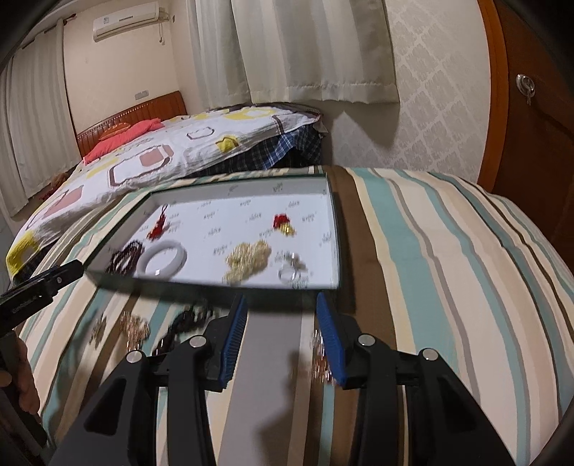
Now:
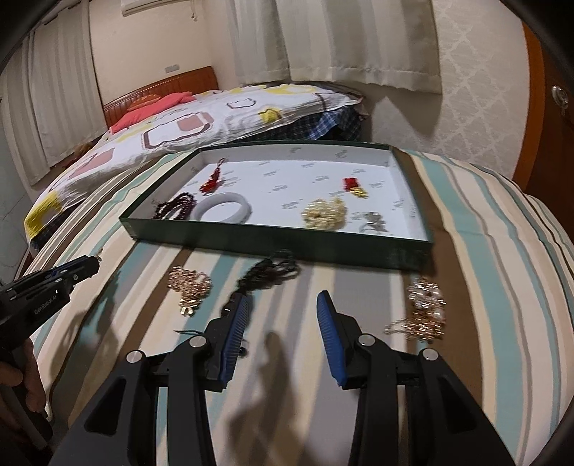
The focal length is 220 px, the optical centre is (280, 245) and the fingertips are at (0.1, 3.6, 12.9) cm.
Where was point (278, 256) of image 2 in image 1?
[199, 305]
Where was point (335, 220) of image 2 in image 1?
[253, 266]
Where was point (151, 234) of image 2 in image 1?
[107, 283]
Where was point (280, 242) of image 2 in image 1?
[203, 291]
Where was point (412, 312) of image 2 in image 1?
[314, 357]
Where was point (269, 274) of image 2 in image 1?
[189, 323]
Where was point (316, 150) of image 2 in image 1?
[254, 185]
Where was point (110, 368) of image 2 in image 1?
[81, 399]
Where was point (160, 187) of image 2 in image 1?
[115, 235]
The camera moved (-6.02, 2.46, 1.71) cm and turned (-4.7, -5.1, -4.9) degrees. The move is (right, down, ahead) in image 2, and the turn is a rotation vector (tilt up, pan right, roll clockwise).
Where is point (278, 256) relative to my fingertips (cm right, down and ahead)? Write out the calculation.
Match in image 1: (199, 305)
Lens distortion: too large to triangulate
Depth ≈ 17.9 cm
Right of the camera = (x - centre x) · depth / focal length = (278 - 280) · 17.9 / 220 = -0.2 cm
Down from the camera = (y - centre y) · depth / focal length = (256 - 245) · 17.9 / 220 = 0.9 cm
Offset = (right, down, depth) - fingertips = (-0.2, 0.9, 17.9) - (0.1, 3.6, 12.9) = (-0.3, -2.7, 5.0) cm
Between the fingers? no
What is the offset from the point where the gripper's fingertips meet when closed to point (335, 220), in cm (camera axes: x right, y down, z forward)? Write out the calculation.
Match in image 1: (253, 266)
Lens distortion: small
Without the rotation = (253, 266) rotated by (4.7, 5.1, 4.9) degrees = (272, 246)
Parallax in x = 272 - 335 = -63 px
Pixels from centre = 272 - 280 = -8 px
Depth = (focal length · move right - pixels from centre · move ahead) / parallax = (220 · (-6.02) - (-8) · 1.71) / (-63) = (-1324.4 - (-13.68)) / (-63) = -1310.72 / (-63) = 20.8 cm
Right of the camera ≈ 5.4 cm
Down from the camera ≈ -2.4 cm
Offset = (right, down, depth) - fingertips = (5.4, -2.4, 20.8) - (0.1, 3.6, 12.9) = (5.3, -6.0, 7.9) cm
Between the fingers? no
